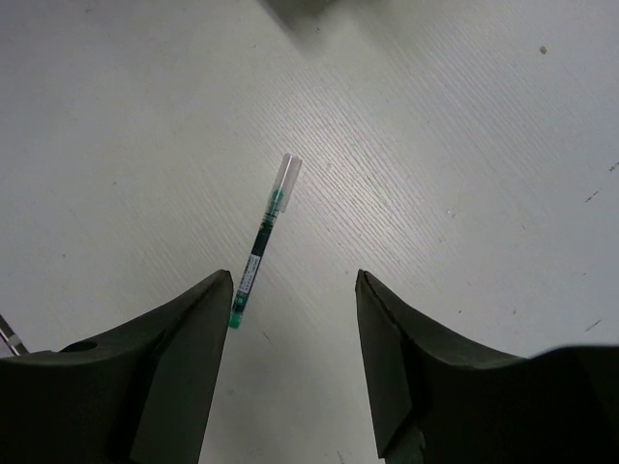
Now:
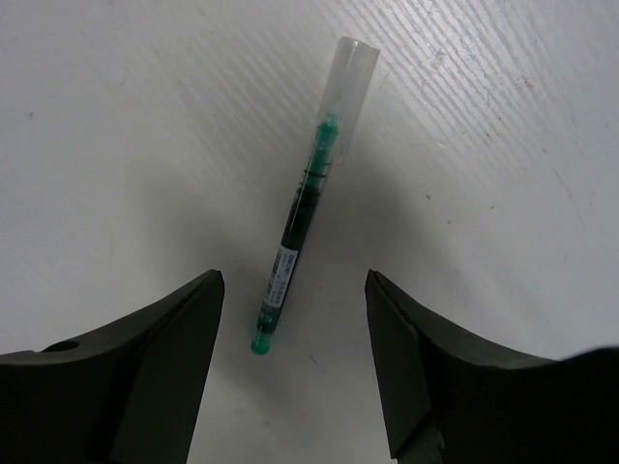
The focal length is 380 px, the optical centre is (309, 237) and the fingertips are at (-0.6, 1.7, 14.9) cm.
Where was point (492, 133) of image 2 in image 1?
[356, 199]
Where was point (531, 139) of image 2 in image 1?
[374, 202]
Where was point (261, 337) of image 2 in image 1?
[234, 315]
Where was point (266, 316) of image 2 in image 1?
[239, 299]
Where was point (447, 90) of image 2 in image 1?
[333, 179]
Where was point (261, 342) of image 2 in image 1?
[234, 319]
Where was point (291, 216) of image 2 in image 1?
[257, 237]
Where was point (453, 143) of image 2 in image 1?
[338, 203]
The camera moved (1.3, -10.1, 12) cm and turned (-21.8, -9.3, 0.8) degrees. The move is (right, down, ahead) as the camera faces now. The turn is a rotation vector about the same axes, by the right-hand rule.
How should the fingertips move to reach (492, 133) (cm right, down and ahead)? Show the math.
Match in image 1: (356, 199)
Lens distortion: small
With the camera's turn undone = (356, 199) rotated by (21.8, 9.3, -0.8) degrees = (430, 33)
Shift in y = 33 - 133 = -100 px
Pixels from centre = 33 - 237 = -204 px
Depth = (focal length · move down - pixels from centre · move ahead) / shift = (380 · (-10.1) - (-204) · 12) / (-100) = (-3838 - (-2448)) / (-100) = -1390 / (-100) = 13.9 cm
Right of the camera = (x - centre x) · depth / focal length = (492 - 309) · 13.9 / 380 = 6.7 cm
Down from the camera = (y - centre y) · depth / focal length = (133 - 237) · 13.9 / 380 = -3.8 cm
Offset = (right, down, depth) - fingertips = (6.7, -3.8, 13.9) - (-0.6, 1.7, 14.9) = (7.3, -5.5, -1.0) cm
Is that point where the fingertips would close? no
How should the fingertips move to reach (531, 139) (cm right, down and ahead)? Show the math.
Match in image 1: (374, 202)
Lens distortion: small
With the camera's turn undone = (374, 202) rotated by (21.8, 9.3, -0.8) degrees = (451, 35)
Shift in y = 35 - 139 = -104 px
Pixels from centre = 35 - 237 = -202 px
Depth = (focal length · move down - pixels from centre · move ahead) / shift = (380 · (-10.1) - (-202) · 12) / (-104) = (-3838 - (-2424)) / (-104) = -1414 / (-104) = 13.6 cm
Right of the camera = (x - centre x) · depth / focal length = (531 - 309) · 13.6 / 380 = 7.9 cm
Down from the camera = (y - centre y) · depth / focal length = (139 - 237) · 13.6 / 380 = -3.5 cm
Offset = (right, down, depth) - fingertips = (7.9, -3.5, 13.6) - (-0.6, 1.7, 14.9) = (8.5, -5.2, -1.3) cm
Is that point where the fingertips would close? no
